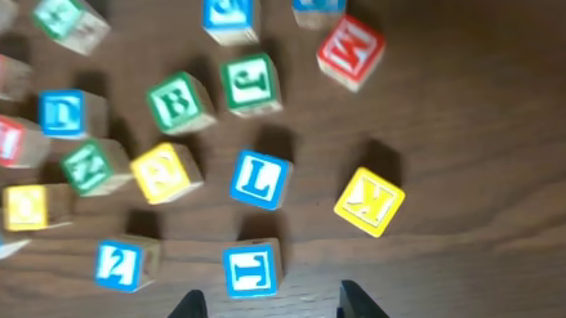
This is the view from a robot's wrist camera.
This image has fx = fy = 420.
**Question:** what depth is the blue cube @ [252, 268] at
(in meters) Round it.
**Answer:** 0.25 m

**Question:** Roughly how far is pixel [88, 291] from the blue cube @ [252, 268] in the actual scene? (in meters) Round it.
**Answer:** 0.14 m

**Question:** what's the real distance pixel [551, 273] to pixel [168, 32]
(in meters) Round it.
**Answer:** 0.29 m

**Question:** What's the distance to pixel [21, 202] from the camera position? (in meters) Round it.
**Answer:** 0.27 m

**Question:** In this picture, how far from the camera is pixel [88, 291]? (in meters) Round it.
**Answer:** 0.30 m

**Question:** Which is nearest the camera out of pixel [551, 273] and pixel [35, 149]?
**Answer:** pixel [551, 273]

